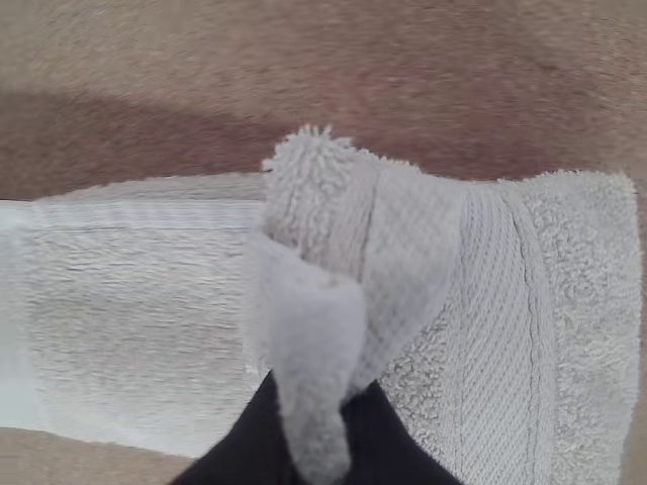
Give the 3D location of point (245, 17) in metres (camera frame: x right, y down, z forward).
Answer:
(-0.027, -0.075, 0.159)

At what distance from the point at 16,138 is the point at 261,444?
15.5 cm

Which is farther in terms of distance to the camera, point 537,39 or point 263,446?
point 537,39

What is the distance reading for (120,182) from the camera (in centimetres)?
16.7

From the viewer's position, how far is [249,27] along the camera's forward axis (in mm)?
160

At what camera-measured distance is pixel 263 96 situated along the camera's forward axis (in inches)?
6.46

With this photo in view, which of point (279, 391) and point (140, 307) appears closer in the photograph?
point (279, 391)

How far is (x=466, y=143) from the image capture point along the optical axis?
0.17 metres

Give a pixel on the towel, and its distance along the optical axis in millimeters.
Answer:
(130, 304), 154 millimeters

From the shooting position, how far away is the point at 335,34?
16.1 centimetres

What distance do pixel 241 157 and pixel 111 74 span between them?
0.05 m

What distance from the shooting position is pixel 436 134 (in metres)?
0.17

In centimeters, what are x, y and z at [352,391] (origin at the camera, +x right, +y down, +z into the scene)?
(0.3, 2.0, 8.1)

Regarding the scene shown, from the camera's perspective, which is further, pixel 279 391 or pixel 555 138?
pixel 555 138

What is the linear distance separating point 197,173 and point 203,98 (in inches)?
0.93

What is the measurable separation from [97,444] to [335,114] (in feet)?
0.49

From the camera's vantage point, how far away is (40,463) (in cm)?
18.7

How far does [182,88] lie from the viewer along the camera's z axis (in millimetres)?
162
